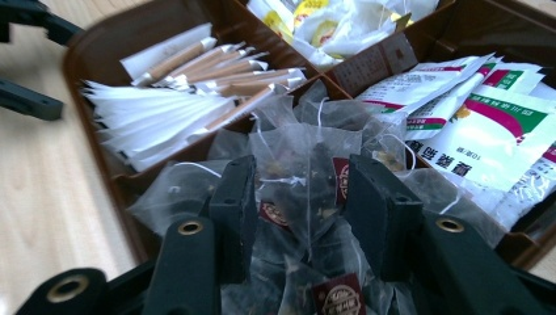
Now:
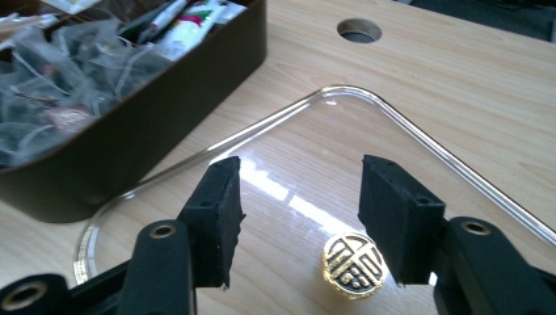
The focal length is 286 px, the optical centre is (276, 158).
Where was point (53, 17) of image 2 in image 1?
[300, 74]
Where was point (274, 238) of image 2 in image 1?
out of view
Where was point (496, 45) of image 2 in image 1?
out of view
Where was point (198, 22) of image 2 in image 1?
[513, 132]
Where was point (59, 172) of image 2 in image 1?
out of view
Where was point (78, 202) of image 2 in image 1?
out of view
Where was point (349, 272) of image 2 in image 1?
out of view
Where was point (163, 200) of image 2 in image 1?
out of view
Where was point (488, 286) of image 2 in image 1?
on the gripper
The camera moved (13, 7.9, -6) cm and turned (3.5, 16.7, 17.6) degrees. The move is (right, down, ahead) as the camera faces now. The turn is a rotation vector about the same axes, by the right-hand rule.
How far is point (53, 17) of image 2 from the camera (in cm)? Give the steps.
In image 1: (300, 74)
Lens distortion: small
Corrected for the turn = (300, 74) rotated by (-3.5, -16.7, -17.6) degrees = (193, 100)
Shift in x = 193 - 53 = 140 px
Pixels from centre = 193 - 276 = -83 px
Depth = (focal length × move right - pixels from centre × move ahead) / shift = (286 × 13 - (-83) × (-6)) / 140 = (3718 - 498) / 140 = 3220 / 140 = 23.0 cm
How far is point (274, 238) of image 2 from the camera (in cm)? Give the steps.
In image 1: out of view, so can't triangulate
Depth ≈ 18.1 cm
